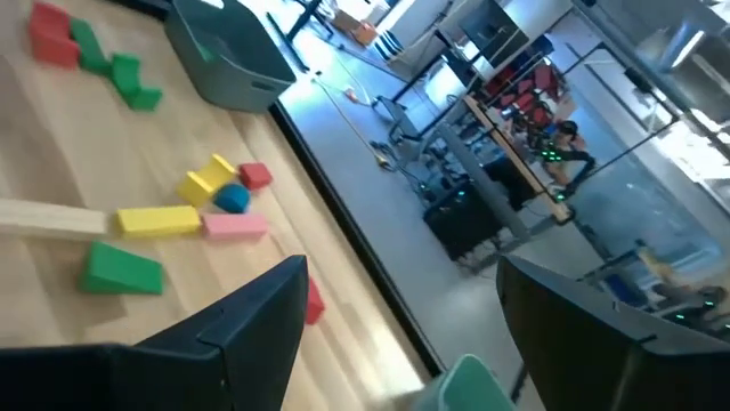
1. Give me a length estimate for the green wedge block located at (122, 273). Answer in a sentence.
Along its longest axis, the green wedge block located at (122, 273) measures 6.1 centimeters.
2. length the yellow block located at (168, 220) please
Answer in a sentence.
The physical length of the yellow block located at (168, 220) comes to roughly 6.9 centimeters.
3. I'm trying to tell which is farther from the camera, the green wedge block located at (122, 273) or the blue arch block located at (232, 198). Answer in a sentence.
Of the green wedge block located at (122, 273) and the blue arch block located at (232, 198), the one with the larger depth is the blue arch block.
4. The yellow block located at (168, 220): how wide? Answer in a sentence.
To grasp the yellow block located at (168, 220), the gripper must open about 2.6 centimeters.
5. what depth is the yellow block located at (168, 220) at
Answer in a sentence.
Relative to the camera, the yellow block located at (168, 220) sits at a depth of 35.3 centimeters.
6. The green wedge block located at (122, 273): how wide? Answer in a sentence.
The real width of the green wedge block located at (122, 273) is roughly 3.1 centimeters.
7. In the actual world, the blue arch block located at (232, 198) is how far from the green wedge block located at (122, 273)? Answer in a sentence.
In the real scene, the blue arch block located at (232, 198) and the green wedge block located at (122, 273) are separated by 15.1 centimeters, point to point.
